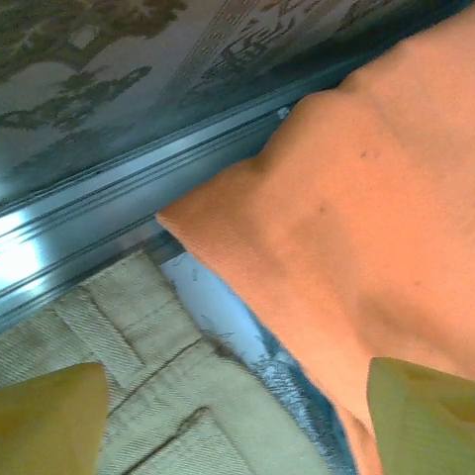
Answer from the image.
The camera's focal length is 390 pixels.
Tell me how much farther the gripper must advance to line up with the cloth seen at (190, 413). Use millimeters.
87
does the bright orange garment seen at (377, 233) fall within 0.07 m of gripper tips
no
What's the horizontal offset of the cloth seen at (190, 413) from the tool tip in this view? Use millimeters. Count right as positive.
-24
